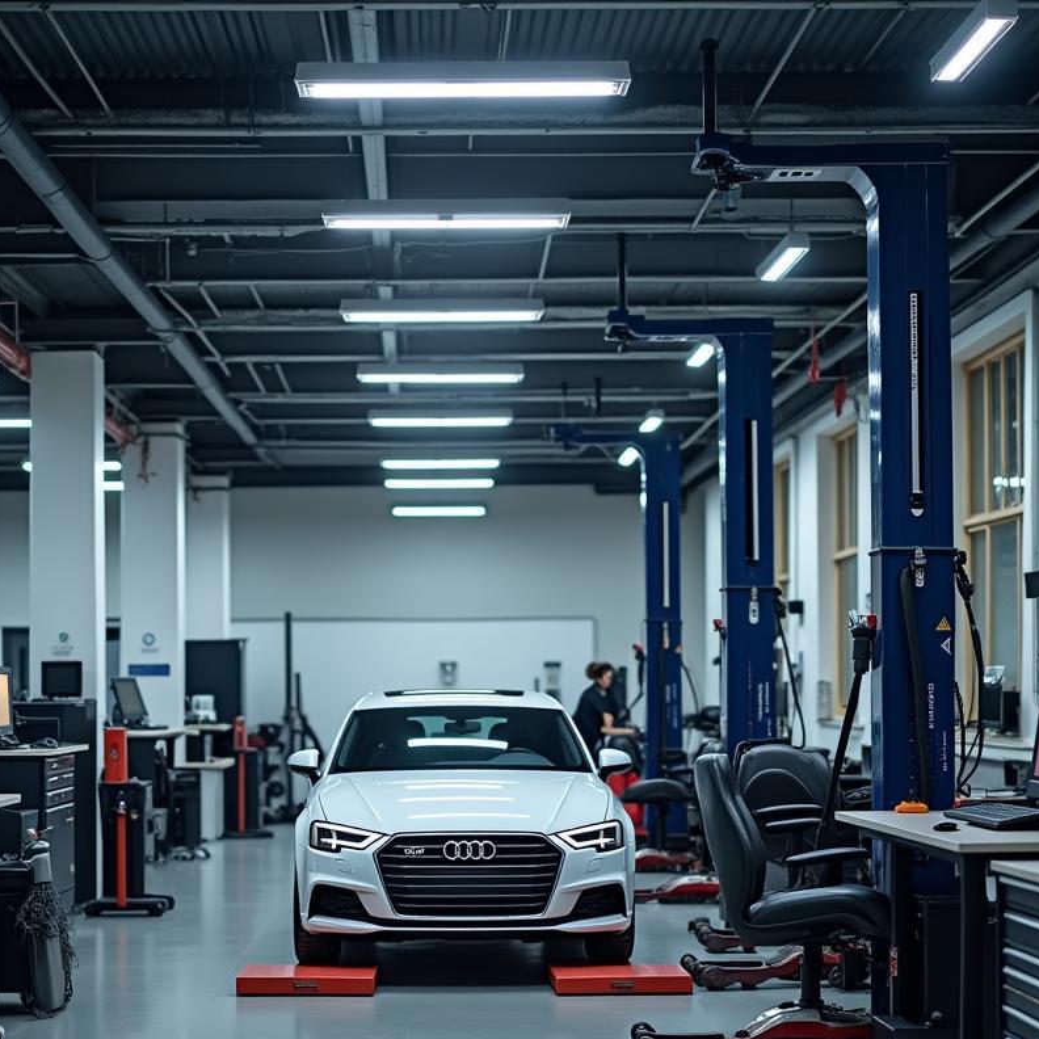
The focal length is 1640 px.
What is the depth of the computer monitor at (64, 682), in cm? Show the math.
Edge pixels: (40, 679), (83, 679)
Actual span ≈ 29.6 cm
Span in the image = 83 − 40 = 43 px
Distance from the camera = focal length × actual span / span in the image = 1640 × 29.6 / 43 = 1128.9 cm
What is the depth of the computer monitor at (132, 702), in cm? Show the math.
Edge pixels: (129, 676), (129, 728)
Actual span ≈ 41.2 cm
Span in the image = 728 − 676 = 52 px
Distance from the camera = focal length × actual span / span in the image = 1640 × 41.2 / 52 = 1299.4 cm
